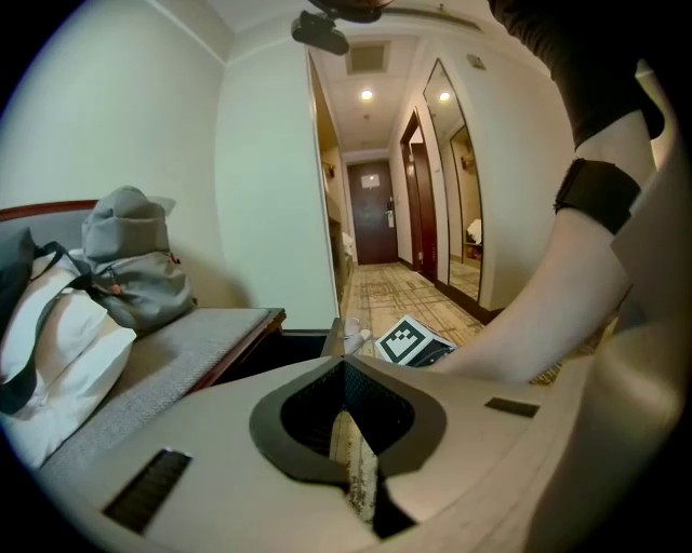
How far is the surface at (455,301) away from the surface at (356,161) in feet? Around 9.5 feet
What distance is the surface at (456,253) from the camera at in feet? Around 7.6 feet
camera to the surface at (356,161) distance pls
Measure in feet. Around 8.9 feet
